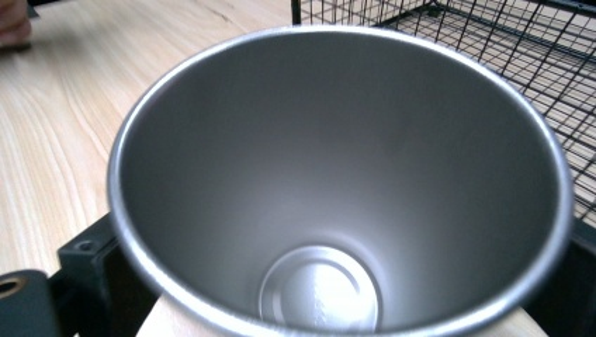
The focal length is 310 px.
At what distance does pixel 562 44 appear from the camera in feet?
0.976

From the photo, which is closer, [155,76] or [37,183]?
[37,183]

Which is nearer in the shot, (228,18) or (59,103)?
(59,103)

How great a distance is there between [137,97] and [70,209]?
114mm

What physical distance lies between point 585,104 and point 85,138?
1.259 feet

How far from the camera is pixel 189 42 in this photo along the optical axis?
0.322 metres

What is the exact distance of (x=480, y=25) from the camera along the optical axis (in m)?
0.327

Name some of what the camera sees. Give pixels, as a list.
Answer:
- cup (338, 183)

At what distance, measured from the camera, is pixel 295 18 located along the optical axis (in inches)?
10.09

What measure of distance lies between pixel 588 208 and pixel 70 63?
1.408 feet

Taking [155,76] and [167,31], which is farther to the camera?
[167,31]

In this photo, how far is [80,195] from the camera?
7.58 inches

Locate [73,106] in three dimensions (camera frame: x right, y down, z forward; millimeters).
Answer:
(-187, -52, 254)

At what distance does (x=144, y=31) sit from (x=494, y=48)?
36.7 cm

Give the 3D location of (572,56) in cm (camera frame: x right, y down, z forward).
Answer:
(25.3, -10.3, 28.0)

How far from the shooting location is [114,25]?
1.159ft

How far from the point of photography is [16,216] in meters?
0.183

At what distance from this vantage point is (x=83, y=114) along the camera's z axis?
0.246m
